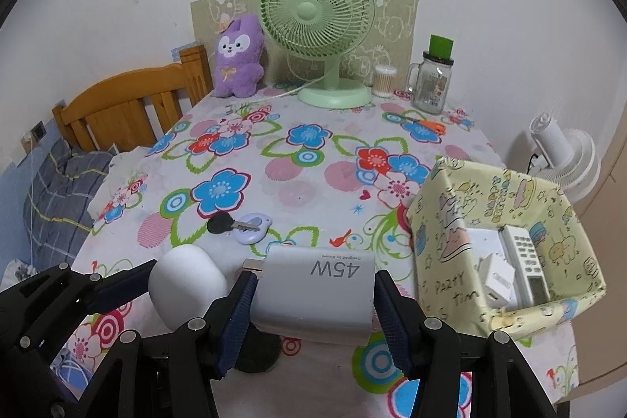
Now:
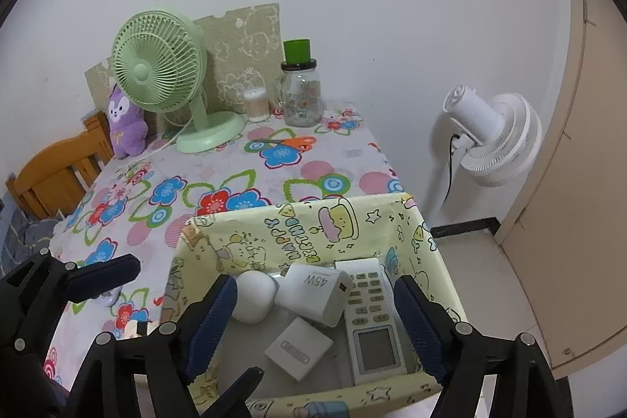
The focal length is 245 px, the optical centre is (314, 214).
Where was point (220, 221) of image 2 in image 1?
[466, 168]
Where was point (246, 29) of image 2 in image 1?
[385, 10]
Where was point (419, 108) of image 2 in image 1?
[507, 123]
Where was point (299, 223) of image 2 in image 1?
[508, 186]
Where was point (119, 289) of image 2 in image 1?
[268, 224]
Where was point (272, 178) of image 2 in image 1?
[424, 150]
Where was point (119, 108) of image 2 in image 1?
[236, 44]
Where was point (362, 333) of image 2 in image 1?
[530, 278]
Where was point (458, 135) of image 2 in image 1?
[537, 155]
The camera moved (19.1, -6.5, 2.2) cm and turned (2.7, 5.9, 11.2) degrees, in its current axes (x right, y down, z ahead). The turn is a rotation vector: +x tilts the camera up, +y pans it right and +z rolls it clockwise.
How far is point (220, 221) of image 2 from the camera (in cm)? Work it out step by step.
Same point in image 1: (466, 168)
Lens distortion: too large to triangulate
Depth by eye ~ 19.1 cm
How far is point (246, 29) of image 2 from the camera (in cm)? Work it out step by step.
Same point in image 1: (385, 10)
Lens distortion: too large to triangulate
Depth by eye ~ 43.7 cm
